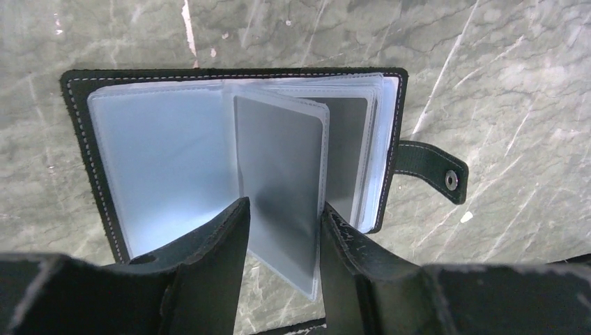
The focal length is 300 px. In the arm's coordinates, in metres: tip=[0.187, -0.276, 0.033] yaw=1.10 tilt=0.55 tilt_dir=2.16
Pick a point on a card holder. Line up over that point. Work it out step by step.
Card holder: at (216, 135)
Where the gripper would land: (282, 204)
Gap right in the image ≈ -0.029 m
Gap up in the image ≈ 0.032 m
Image right, in the arm's axes = (cos(yaw), sin(yaw)) = (cos(1.10), sin(1.10)) = (0.454, 0.891)
Image up, in the arm's axes = (-sin(yaw), cos(yaw)) = (-0.891, 0.454)
Move = gap right * image right + gap up * image up = -0.029 * (0.454, 0.891) + 0.032 * (-0.891, 0.454) = (-0.042, -0.011) m
New position = tip + move = (0.187, -0.276) + (-0.042, -0.011) = (0.145, -0.287) m
Length of the move = sqrt((-0.042)^2 + (-0.011)^2) = 0.043 m
Lined up to begin with (within 0.02 m)? 0.043 >= 0.02, so no
